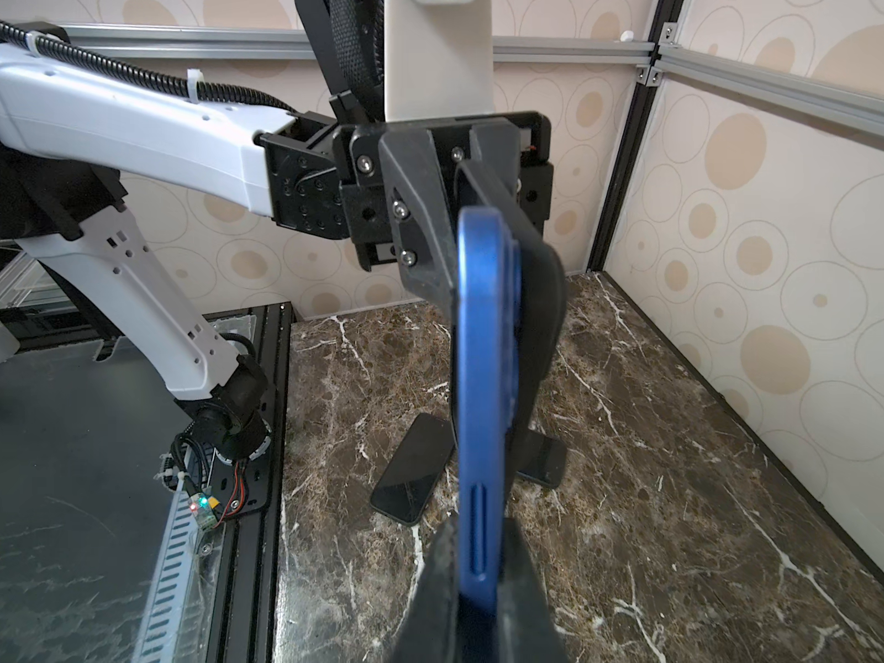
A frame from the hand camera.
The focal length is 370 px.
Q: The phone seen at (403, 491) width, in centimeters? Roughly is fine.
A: roughly 7 cm
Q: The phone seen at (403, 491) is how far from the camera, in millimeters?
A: roughly 501 mm
